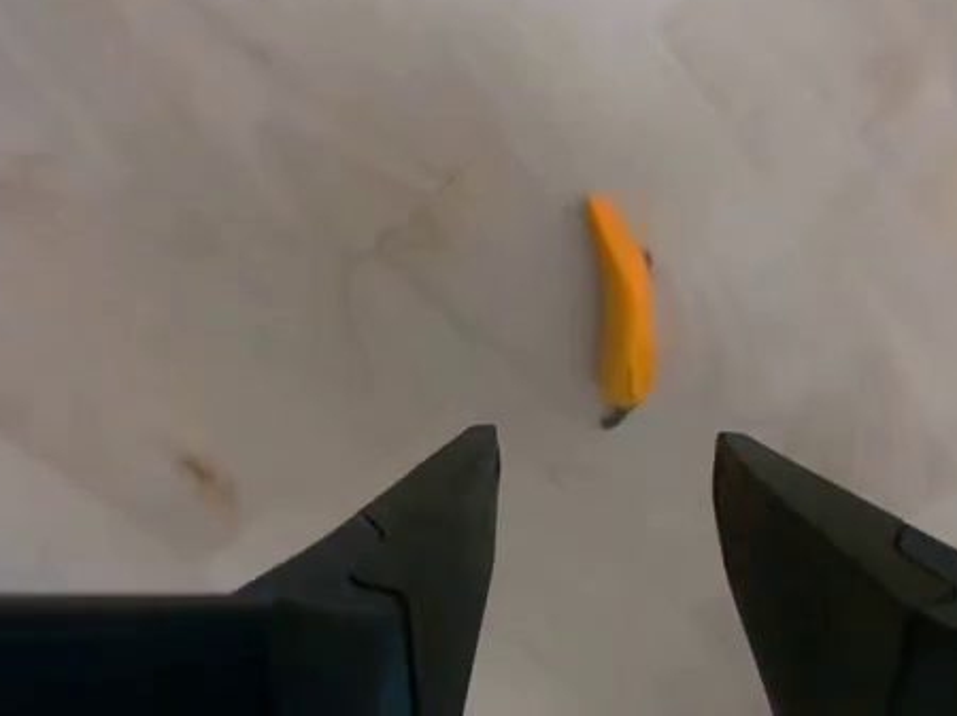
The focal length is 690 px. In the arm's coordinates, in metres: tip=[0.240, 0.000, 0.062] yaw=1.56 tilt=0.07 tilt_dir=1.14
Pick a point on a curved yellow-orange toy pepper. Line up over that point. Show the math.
Curved yellow-orange toy pepper: pixel (622, 258)
Going straight down, the gripper lands at: (573, 305)
Offset right in the picture ~ 0.012 m
Offset up in the picture ~ 0.013 m
Picture right, in the arm's axes = (cos(yaw), sin(yaw)) = (cos(1.56), sin(1.56)) = (0.011, 1.000)
Picture up, in the arm's axes = (-sin(yaw), cos(yaw)) = (-1.000, 0.011)
Move = offset right * picture right + offset up * picture up = 0.012 * (0.011, 1.000) + 0.013 * (-1.000, 0.011) = (-0.013, 0.012) m
Target = tip + move = (0.240, 0.000) + (-0.013, 0.012) = (0.227, 0.012) m
Length of the move = sqrt((-0.013)**2 + 0.012**2) = 0.018 m
Lined up already (within 0.02 m)? 0.018 < 0.02, so yes
